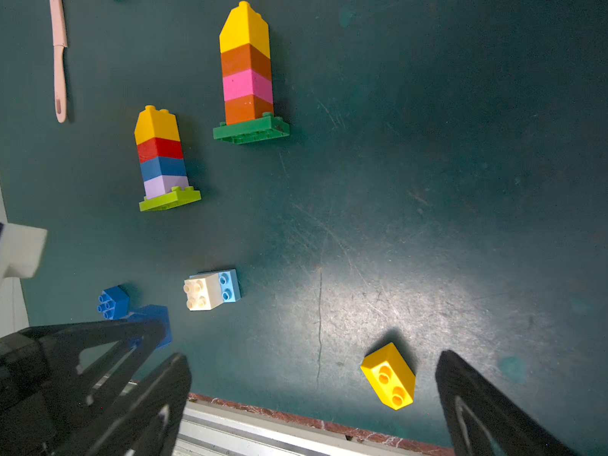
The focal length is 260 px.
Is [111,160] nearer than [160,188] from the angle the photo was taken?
No

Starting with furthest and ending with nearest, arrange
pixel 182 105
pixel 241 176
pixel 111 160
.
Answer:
1. pixel 111 160
2. pixel 182 105
3. pixel 241 176

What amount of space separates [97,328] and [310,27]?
0.915 ft

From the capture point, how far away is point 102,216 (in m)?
0.394

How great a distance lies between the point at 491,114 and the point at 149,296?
422 millimetres

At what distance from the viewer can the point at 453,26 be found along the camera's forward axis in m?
0.175

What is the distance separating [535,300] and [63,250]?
650 millimetres

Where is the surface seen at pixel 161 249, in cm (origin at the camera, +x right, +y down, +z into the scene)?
(-18.6, 2.6, 33.8)

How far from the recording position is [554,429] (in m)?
0.175

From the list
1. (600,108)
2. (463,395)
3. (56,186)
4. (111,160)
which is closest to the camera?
(463,395)

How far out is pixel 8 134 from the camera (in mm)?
513

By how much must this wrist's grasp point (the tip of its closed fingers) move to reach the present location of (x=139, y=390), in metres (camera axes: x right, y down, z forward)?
(-0.051, -0.004, -0.018)

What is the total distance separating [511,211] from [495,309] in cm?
6.6

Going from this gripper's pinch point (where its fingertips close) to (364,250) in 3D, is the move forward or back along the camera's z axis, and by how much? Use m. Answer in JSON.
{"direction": "forward", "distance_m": 0.124}

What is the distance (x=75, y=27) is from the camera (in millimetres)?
376

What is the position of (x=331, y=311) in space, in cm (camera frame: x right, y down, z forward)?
(2.7, 7.2, 23.9)

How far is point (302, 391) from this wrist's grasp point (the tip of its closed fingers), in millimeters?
199

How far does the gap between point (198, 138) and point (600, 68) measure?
326 millimetres

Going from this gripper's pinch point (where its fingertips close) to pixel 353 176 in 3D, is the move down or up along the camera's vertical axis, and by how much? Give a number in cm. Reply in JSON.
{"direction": "up", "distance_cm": 9.0}

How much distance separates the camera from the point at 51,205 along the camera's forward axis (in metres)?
0.461

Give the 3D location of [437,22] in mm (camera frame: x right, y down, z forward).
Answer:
(95, -137, 179)

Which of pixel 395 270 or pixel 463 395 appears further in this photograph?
pixel 395 270

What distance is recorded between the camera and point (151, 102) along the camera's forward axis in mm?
318

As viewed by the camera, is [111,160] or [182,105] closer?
[182,105]

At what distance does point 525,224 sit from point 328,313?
0.164m

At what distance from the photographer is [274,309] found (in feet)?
0.881

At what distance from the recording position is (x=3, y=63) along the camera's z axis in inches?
19.36
